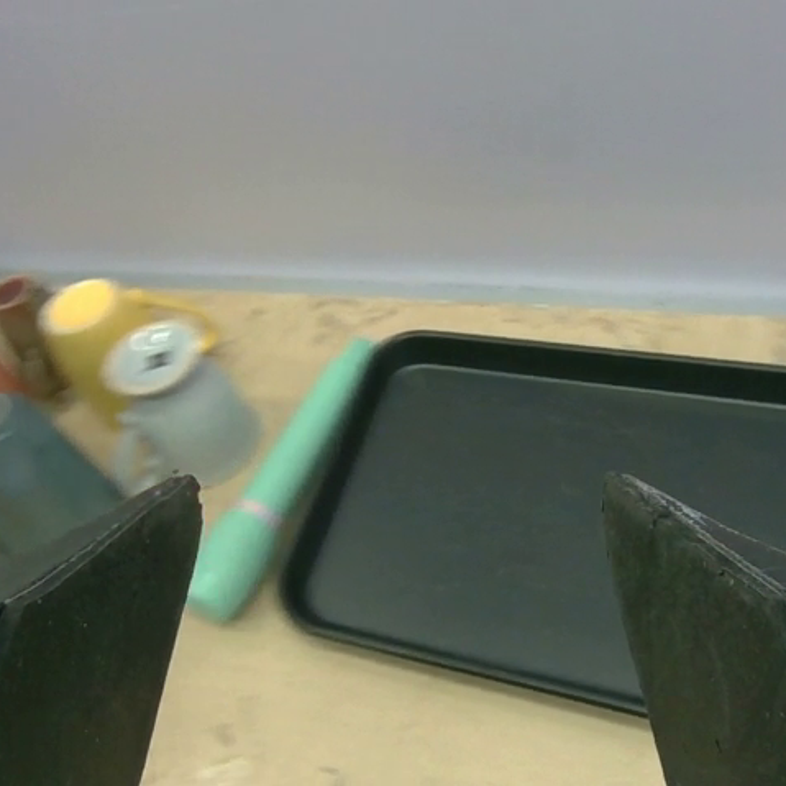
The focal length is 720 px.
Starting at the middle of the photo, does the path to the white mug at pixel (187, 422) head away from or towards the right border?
away from
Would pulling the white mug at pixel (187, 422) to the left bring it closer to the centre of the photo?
no
